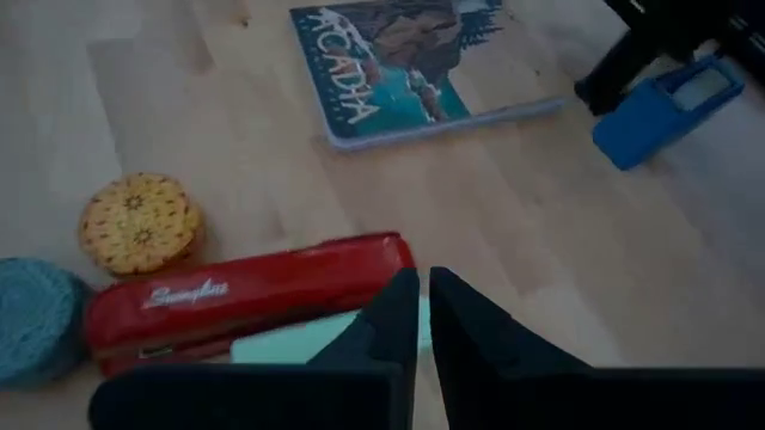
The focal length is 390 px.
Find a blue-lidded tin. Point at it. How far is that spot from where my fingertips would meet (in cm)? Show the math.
Where the fingertips would meet: at (424, 283), depth: about 10.9 cm
Blue-lidded tin: at (43, 293), depth: about 19.0 cm
Forward = object depth - fingertip depth = 19.0 - 10.9 = 8.1 cm
Right of the fingertips: about -18.1 cm
Down from the fingertips: about 1.9 cm
Total distance = sqrt(forward^2 + right^2 + down^2) = sqrt(8.1^2 + (-18.1)^2 + 1.9^2) = 19.9 cm
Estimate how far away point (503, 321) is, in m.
0.072
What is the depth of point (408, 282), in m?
0.092
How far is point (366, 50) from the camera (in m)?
0.340
